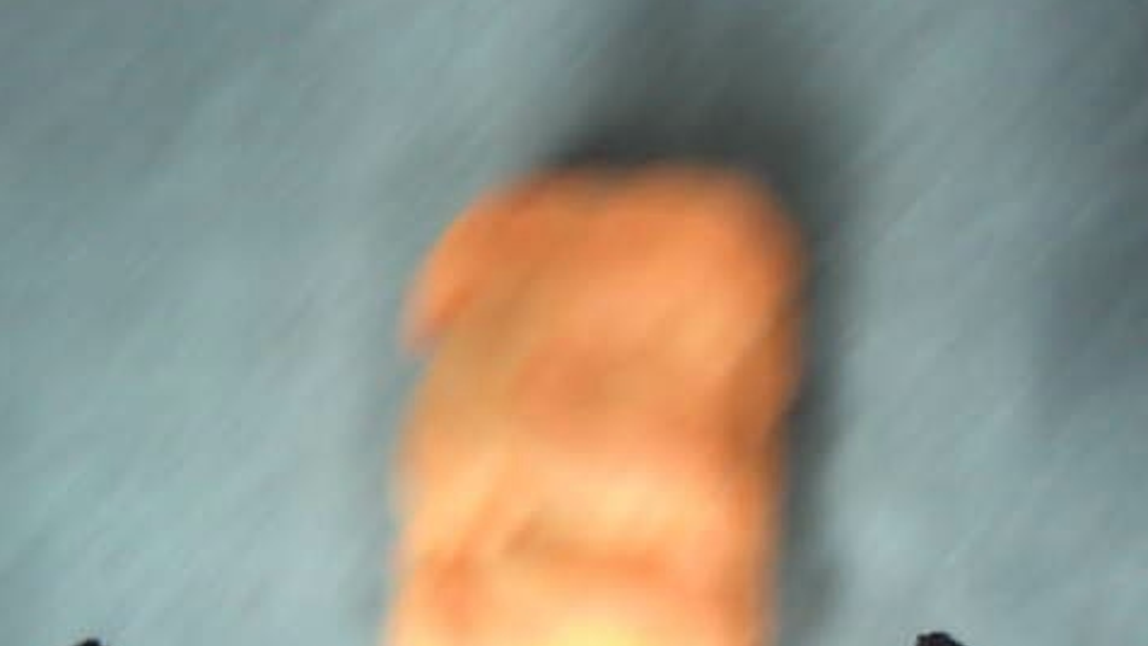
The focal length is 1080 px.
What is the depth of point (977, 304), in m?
0.16
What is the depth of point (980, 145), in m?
0.16
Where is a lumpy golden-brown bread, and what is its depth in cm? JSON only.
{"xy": [601, 316], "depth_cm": 14.2}
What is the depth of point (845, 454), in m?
0.17
